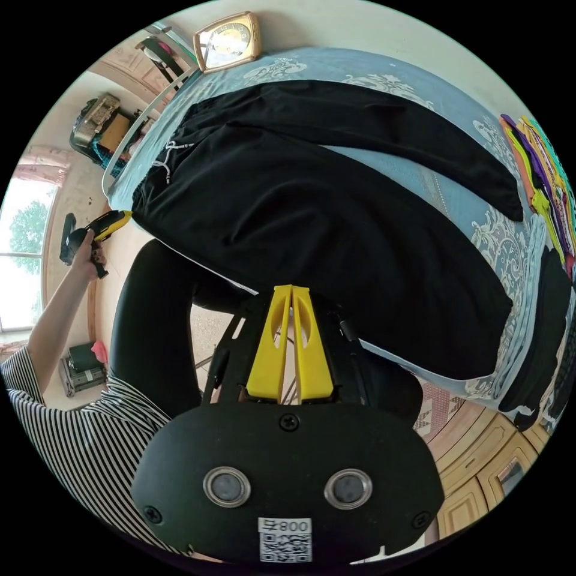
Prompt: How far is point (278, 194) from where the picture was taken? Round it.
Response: 0.20 m.

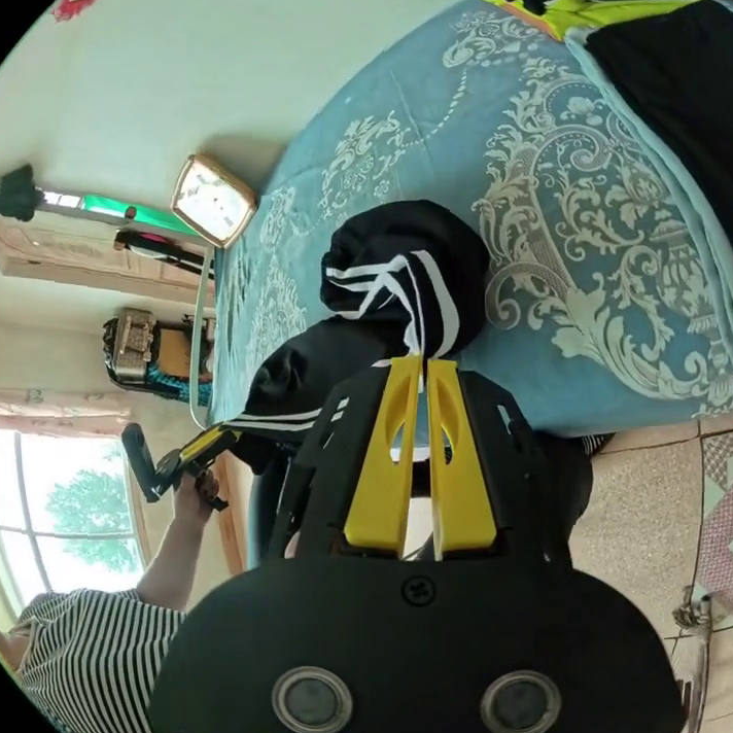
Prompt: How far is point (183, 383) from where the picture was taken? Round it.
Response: 2.06 m.

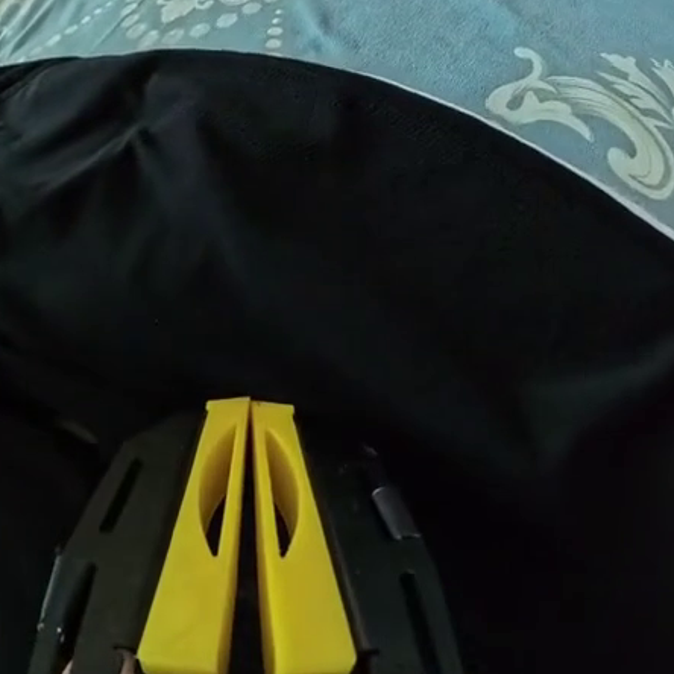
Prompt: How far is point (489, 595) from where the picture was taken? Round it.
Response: 0.13 m.

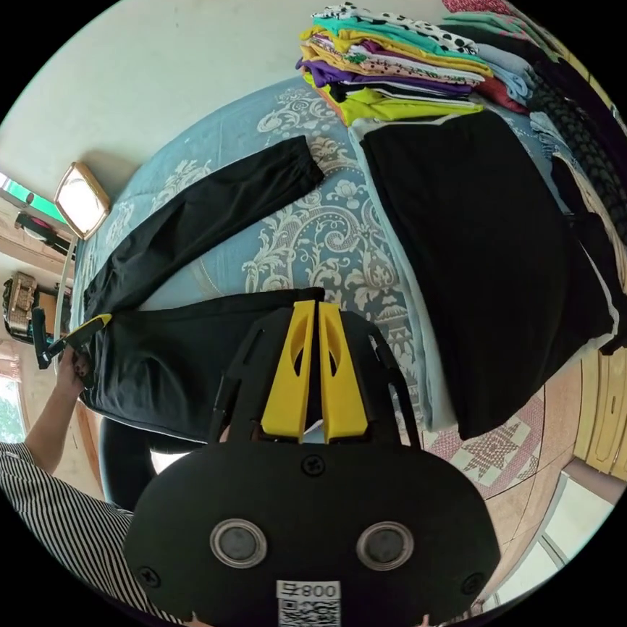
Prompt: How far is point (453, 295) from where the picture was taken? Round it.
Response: 0.14 m.

